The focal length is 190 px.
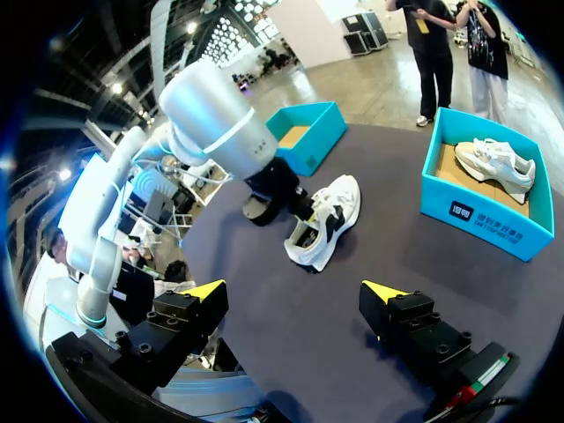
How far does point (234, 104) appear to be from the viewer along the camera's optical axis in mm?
200

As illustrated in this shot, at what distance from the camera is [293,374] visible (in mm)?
340

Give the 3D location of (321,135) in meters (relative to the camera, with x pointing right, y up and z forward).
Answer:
(0.099, 0.300, 0.633)

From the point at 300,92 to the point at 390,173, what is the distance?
407.1 cm

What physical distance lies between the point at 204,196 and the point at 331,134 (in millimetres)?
3005

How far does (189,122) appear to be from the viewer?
0.611 feet

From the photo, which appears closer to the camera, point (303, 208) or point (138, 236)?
point (303, 208)

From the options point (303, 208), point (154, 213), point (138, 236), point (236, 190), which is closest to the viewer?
point (303, 208)

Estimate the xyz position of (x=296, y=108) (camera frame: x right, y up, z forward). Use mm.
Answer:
(10, 520, 788)

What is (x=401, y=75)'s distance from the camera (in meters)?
2.160

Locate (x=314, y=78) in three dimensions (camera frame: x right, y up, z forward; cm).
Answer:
(49.6, 346.4, 370.8)

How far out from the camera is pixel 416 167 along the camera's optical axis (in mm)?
461

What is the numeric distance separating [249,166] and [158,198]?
10.008ft

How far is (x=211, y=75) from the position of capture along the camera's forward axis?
162mm

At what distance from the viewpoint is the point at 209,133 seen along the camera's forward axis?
20.4 cm

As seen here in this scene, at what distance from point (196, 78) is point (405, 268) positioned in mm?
508

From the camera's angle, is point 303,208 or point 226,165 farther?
point 303,208

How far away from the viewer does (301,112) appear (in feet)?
2.610

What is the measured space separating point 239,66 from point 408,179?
25.606 ft

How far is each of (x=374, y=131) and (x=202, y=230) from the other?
37.16 inches

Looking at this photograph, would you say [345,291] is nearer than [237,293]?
Yes

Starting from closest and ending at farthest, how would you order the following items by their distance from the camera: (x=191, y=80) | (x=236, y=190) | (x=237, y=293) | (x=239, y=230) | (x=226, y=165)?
(x=191, y=80), (x=226, y=165), (x=237, y=293), (x=239, y=230), (x=236, y=190)

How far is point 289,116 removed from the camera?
888 mm
